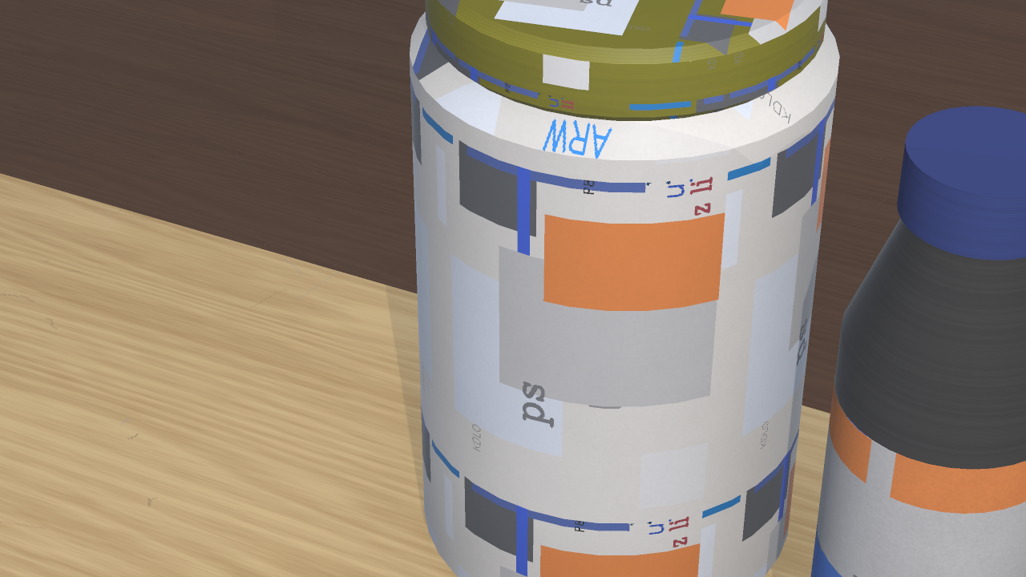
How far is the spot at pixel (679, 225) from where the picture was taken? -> 377 millimetres.
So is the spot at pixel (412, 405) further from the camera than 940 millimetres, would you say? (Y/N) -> N.
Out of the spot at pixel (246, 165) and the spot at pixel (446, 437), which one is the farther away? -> The spot at pixel (246, 165).
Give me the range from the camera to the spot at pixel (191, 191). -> 2126 millimetres.
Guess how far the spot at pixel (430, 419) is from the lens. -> 440 millimetres.
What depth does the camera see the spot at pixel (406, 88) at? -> 2299 millimetres.
